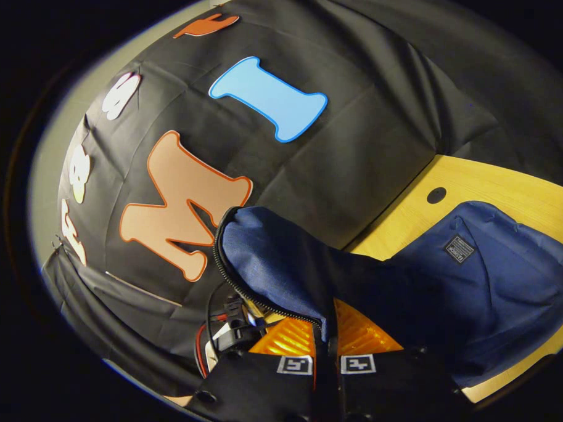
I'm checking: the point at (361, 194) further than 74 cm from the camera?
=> Nope
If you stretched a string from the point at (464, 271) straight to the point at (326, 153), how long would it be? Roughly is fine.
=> 39 cm
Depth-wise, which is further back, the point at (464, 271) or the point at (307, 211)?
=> The point at (307, 211)
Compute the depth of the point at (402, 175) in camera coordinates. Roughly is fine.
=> 45 cm
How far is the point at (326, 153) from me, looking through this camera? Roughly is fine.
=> 43 cm
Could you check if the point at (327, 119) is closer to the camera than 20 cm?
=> Nope
